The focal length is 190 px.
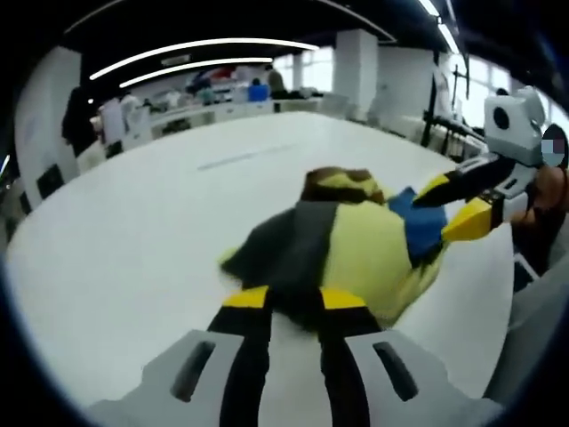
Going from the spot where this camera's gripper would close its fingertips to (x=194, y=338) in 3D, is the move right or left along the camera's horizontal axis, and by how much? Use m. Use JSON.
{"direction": "left", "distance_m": 0.037}

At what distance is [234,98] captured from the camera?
2.505 m

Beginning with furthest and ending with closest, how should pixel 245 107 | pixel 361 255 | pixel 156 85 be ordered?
pixel 156 85
pixel 245 107
pixel 361 255

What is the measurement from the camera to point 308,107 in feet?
8.516

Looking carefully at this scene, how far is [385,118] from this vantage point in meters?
3.995

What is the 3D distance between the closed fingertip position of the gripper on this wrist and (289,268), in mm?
10

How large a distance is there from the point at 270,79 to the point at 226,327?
509.1 cm

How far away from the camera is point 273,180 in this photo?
12.51 inches

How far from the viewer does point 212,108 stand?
1.926m

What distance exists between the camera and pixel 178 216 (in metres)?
0.234

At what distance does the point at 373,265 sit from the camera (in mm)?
114

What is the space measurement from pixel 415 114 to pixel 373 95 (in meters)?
1.106

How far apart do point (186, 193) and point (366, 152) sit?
1.409 ft

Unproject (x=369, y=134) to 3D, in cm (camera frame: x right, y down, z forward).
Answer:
(29.9, -28.6, 64.4)

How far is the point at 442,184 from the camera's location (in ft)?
0.465

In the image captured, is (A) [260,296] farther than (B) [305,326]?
No

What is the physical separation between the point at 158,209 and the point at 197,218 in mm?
88

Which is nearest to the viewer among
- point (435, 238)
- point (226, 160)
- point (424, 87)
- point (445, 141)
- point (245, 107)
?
point (435, 238)

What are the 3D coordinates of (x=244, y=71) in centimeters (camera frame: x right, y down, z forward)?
(-153.5, -444.7, 479.7)

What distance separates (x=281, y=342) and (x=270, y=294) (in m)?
0.048

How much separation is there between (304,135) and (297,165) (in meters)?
0.257

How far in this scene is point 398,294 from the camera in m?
0.121

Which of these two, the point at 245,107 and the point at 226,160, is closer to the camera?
the point at 226,160

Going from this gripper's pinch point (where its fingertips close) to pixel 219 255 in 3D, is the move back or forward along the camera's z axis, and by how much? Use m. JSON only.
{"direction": "forward", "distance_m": 0.058}

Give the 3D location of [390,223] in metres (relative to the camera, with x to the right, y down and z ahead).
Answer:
(0.073, 0.011, 0.125)

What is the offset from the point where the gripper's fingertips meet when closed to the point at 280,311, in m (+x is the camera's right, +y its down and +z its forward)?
(-0.006, 0.030, 0.009)

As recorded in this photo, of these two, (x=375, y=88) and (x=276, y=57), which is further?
(x=276, y=57)
